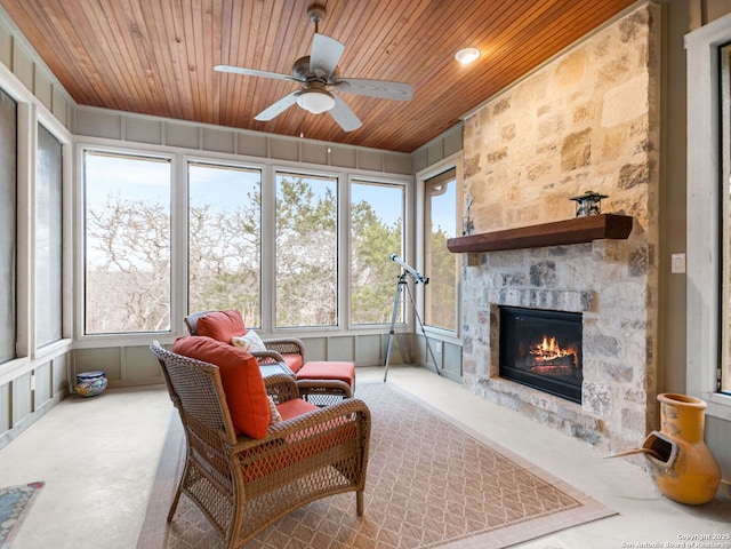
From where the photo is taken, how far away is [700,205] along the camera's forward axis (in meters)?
2.34

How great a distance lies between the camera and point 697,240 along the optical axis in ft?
7.73

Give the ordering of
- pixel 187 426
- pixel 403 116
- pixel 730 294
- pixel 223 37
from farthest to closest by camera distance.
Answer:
pixel 403 116 → pixel 223 37 → pixel 730 294 → pixel 187 426

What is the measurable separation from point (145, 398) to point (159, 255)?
158 centimetres

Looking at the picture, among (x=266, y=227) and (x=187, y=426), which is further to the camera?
(x=266, y=227)

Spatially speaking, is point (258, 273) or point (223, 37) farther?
point (258, 273)

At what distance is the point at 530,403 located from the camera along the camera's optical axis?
341 centimetres

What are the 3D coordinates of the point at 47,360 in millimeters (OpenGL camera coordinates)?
(-2924, -793, -3564)

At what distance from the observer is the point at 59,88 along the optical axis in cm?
373

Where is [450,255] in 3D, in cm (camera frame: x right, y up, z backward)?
(106, 23, -483)

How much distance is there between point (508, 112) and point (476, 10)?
1254 mm

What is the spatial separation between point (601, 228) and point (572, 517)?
170cm

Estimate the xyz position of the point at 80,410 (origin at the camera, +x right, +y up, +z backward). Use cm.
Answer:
(-265, -126, -361)

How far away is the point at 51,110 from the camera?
3.60 m

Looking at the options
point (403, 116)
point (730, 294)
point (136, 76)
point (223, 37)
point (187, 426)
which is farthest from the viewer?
point (403, 116)

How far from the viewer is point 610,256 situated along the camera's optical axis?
9.09 feet

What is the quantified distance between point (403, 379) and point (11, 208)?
4058mm

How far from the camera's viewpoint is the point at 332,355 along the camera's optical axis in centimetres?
518

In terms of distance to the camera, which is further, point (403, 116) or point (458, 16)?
point (403, 116)

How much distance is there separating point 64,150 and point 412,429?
4461 mm

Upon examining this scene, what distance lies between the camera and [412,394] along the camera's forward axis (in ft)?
13.5

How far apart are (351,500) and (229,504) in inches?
27.5

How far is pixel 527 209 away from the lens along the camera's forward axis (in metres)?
3.51
